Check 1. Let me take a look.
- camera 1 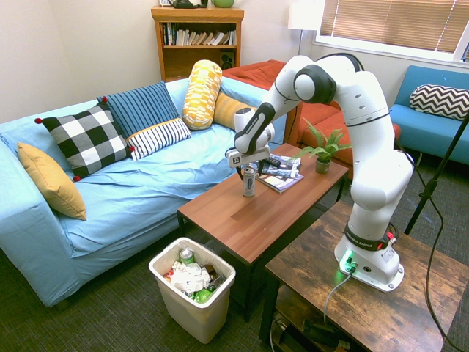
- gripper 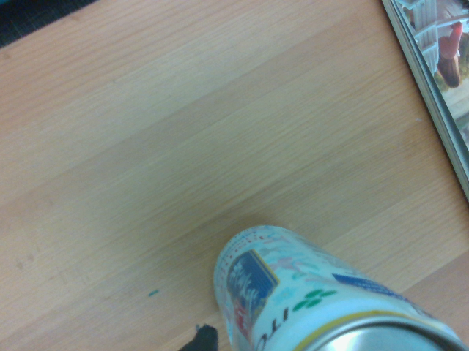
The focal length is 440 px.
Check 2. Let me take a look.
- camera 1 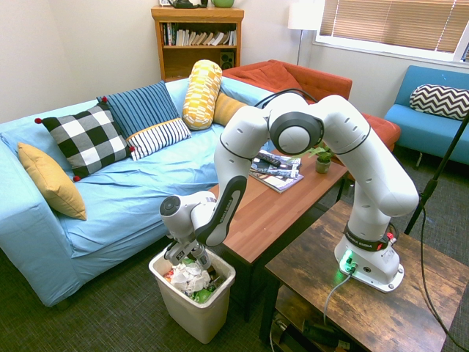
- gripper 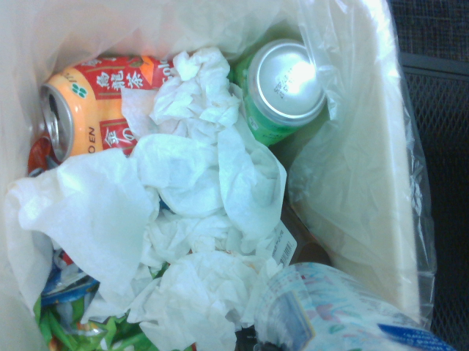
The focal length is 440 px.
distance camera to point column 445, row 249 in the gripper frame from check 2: 27.4 inches
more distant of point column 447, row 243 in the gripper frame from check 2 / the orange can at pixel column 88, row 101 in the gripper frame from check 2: point column 447, row 243 in the gripper frame from check 2
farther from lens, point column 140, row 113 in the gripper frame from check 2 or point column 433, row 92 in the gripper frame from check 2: point column 433, row 92 in the gripper frame from check 2
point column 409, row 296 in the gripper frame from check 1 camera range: 9.1 inches
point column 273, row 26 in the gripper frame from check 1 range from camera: 8.8 inches
